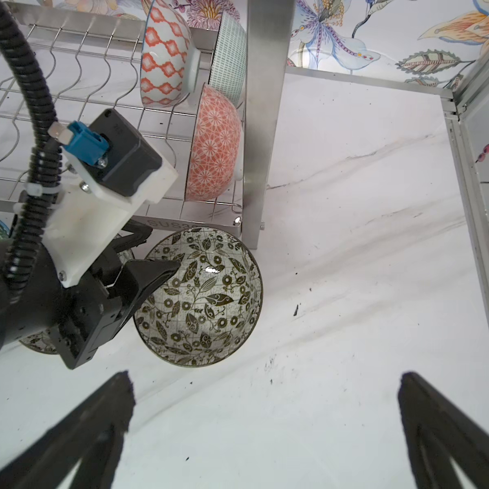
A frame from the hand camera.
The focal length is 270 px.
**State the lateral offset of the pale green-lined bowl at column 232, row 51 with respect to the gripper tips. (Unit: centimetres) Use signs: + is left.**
+3.0

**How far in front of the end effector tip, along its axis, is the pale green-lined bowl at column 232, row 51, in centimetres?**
29.5

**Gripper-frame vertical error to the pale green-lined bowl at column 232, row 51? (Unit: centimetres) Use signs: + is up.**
+11.8

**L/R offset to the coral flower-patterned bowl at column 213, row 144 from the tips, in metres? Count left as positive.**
+0.043

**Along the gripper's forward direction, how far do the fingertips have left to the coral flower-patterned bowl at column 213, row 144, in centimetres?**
19.7

